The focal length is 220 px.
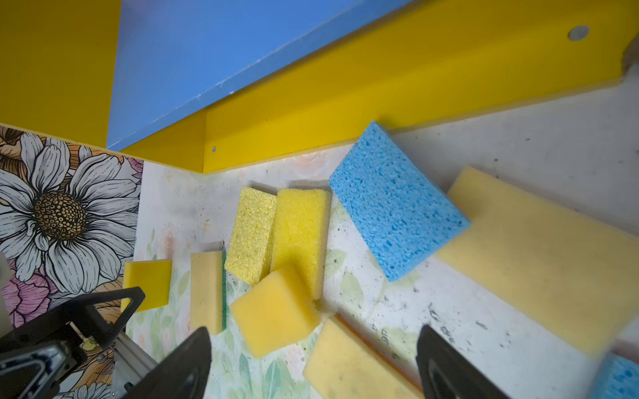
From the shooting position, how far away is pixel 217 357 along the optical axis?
1.164 ft

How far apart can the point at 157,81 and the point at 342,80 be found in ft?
0.62

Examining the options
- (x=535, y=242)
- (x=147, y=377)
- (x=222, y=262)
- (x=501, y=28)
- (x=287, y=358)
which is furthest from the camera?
(x=222, y=262)

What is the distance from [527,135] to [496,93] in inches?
1.51

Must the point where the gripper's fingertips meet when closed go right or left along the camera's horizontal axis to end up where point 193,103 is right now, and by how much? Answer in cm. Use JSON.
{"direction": "left", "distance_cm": 9.7}

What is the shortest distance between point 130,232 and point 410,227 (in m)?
0.71

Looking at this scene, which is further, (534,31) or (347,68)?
(347,68)

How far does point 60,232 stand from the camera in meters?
0.50

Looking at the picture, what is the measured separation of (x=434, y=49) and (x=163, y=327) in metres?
0.60

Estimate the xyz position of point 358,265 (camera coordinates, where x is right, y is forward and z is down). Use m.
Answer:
(0.048, 0.240, 0.055)

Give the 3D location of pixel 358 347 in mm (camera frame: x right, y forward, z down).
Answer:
(43, 212, 121)

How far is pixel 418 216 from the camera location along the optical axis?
18.0 centimetres

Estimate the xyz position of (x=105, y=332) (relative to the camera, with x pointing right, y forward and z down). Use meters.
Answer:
(-0.239, 0.257, 0.129)

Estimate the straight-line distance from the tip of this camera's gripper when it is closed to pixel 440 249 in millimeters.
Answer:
141

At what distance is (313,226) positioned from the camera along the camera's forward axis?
0.829ft

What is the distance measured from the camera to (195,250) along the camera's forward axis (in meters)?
0.41

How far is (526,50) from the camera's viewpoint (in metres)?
0.17

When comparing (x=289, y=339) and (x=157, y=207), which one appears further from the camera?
(x=157, y=207)

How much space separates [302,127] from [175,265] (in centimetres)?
37.1

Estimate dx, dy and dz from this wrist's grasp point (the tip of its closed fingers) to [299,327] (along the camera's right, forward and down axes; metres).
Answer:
(-0.013, 0.130, 0.058)

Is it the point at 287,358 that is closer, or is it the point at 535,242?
the point at 535,242

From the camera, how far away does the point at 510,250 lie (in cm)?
15.8

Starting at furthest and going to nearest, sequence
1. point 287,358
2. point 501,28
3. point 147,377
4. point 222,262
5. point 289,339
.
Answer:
1. point 222,262
2. point 287,358
3. point 289,339
4. point 501,28
5. point 147,377

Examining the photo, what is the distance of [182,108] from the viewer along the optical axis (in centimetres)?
19.0

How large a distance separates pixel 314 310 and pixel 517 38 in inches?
10.97

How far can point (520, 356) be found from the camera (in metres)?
0.17

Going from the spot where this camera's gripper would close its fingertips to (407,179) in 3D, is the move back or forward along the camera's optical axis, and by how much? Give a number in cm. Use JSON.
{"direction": "forward", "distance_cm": 9.4}
